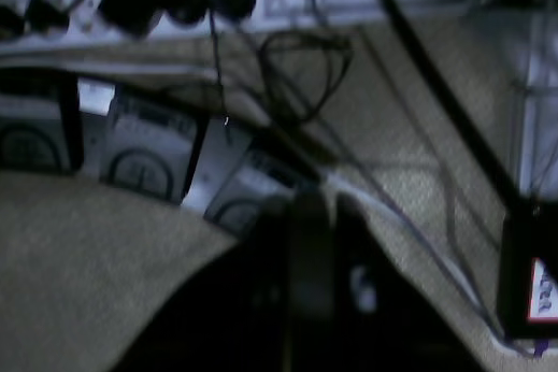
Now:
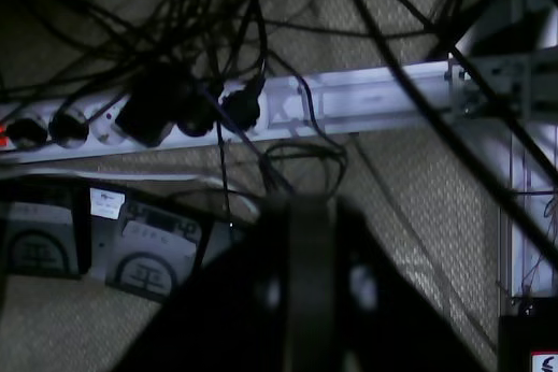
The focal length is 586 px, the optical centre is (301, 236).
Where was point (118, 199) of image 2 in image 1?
[108, 93]
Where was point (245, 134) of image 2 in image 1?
[240, 25]
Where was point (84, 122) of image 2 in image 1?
[64, 10]
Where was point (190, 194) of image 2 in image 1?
[184, 87]
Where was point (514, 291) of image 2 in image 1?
[522, 192]
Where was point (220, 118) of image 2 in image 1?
[213, 6]
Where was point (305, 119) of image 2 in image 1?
[306, 8]
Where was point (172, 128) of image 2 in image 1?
[161, 17]
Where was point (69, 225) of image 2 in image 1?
[57, 120]
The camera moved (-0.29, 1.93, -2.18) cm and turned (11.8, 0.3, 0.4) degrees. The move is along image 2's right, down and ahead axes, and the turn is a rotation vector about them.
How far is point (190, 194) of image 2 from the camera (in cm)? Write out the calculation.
Same point in image 1: (184, 87)
Lens distortion: small
Corrected for the turn = (184, 87) rotated by (-11.8, -0.3, -0.4) degrees = (184, 211)
Shift in y = 211 - 194 = 17 px
Pixels from centre = 211 - 236 = -25 px
Depth = (focal length * move down - pixels from centre * move ahead) / shift = (586 * 1.93 - (-25) * (-2.18)) / 17 = (1130.98 - 54.5) / 17 = 1076.48 / 17 = 63.3 cm
